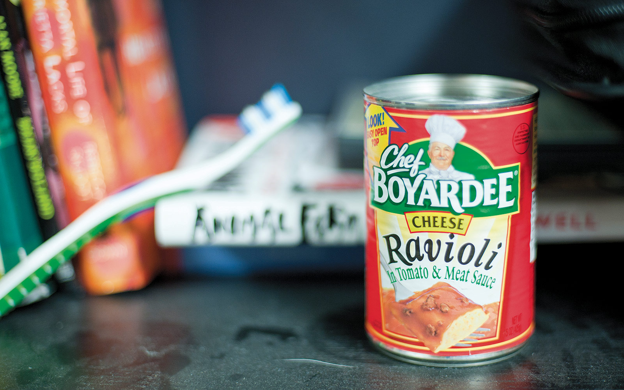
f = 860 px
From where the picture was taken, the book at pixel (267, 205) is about 426 millimeters away.
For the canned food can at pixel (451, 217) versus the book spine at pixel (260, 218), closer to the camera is the canned food can.
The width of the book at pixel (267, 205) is 107 millimeters.
